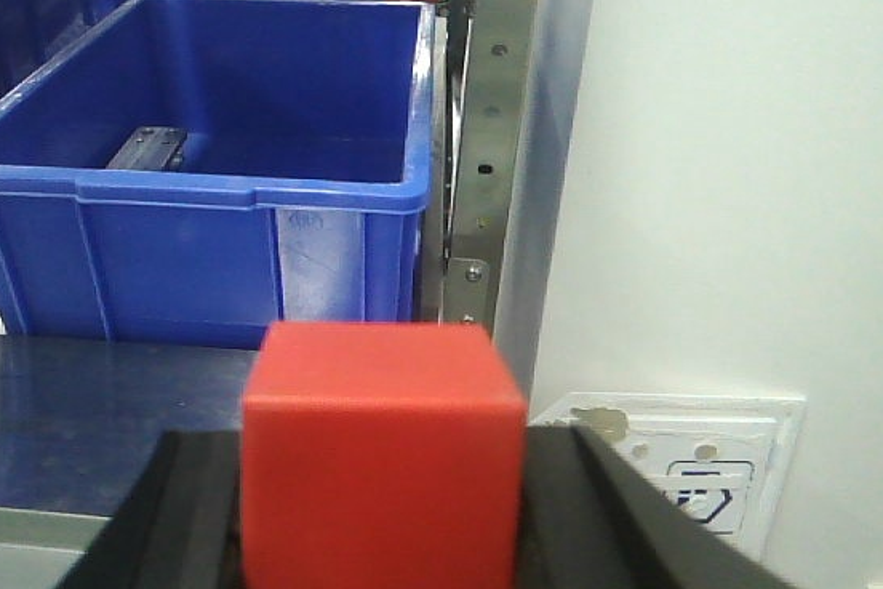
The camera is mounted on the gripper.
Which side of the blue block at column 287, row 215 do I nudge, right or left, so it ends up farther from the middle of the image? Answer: Right
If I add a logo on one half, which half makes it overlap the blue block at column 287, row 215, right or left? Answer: Left
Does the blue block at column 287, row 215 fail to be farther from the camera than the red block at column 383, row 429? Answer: No
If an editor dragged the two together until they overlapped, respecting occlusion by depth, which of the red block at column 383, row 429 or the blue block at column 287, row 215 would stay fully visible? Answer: The red block
